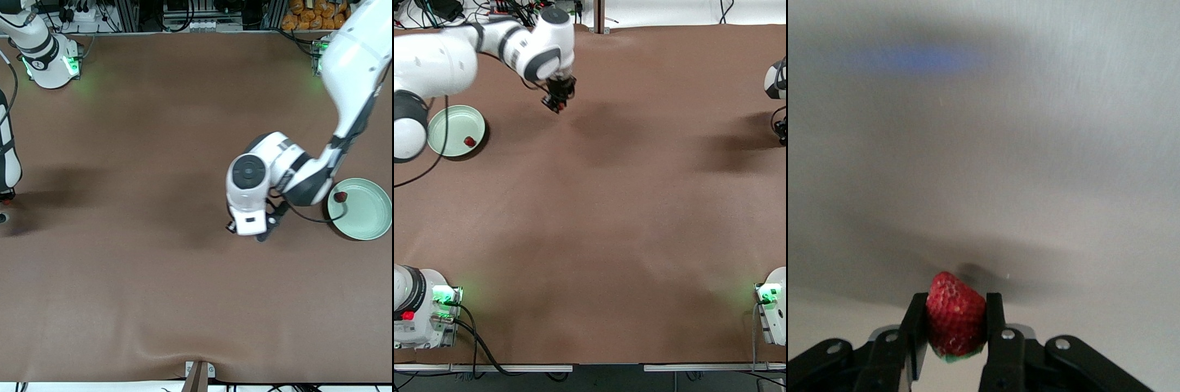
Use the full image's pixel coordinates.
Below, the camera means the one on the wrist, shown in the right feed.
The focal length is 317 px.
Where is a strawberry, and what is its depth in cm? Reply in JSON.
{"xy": [955, 314], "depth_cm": 13.7}
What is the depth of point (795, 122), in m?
0.12
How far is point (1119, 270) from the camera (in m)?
0.16
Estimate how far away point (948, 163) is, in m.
0.13
